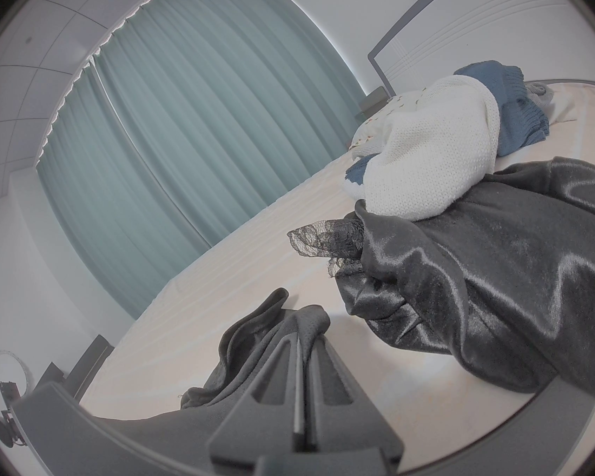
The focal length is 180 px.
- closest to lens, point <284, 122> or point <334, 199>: point <334, 199>
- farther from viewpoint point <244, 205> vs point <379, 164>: point <244, 205>
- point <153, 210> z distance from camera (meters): 1.283
